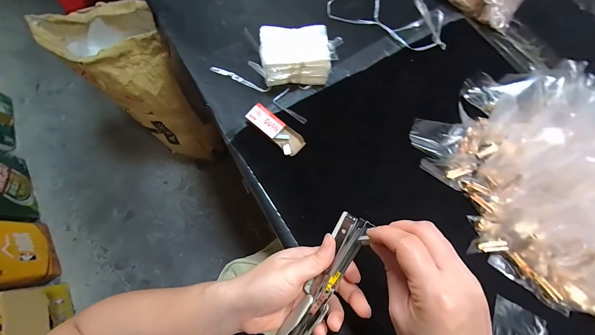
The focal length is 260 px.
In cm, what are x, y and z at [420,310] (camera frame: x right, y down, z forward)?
(8.3, 9.6, 17.1)

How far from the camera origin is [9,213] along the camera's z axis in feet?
2.96

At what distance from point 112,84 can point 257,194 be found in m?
0.61

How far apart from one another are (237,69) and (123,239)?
950 millimetres

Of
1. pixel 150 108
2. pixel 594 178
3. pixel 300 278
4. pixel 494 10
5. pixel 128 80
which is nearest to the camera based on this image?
pixel 300 278

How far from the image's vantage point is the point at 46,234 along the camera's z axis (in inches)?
37.76

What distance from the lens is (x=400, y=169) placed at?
36.2cm

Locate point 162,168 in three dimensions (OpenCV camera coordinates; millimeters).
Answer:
(-558, 4, 1059)

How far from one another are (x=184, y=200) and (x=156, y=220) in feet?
0.42

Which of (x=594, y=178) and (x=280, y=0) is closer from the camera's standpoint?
(x=594, y=178)

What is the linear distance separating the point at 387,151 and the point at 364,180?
5.2 cm

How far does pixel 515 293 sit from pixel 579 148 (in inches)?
7.66

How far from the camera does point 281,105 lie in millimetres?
380

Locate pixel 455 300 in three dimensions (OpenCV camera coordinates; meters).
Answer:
(0.100, 0.084, 0.163)

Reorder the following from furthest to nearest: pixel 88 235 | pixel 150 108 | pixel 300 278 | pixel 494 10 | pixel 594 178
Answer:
1. pixel 88 235
2. pixel 150 108
3. pixel 494 10
4. pixel 594 178
5. pixel 300 278

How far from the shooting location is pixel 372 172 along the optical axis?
14.20 inches

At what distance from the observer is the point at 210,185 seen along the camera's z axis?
3.362ft

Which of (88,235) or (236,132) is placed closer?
(236,132)

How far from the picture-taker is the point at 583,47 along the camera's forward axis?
451 millimetres

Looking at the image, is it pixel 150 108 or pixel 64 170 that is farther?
pixel 64 170

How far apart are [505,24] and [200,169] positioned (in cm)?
100.8

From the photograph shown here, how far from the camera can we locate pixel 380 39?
423 millimetres

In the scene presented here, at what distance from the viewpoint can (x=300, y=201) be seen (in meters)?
0.35
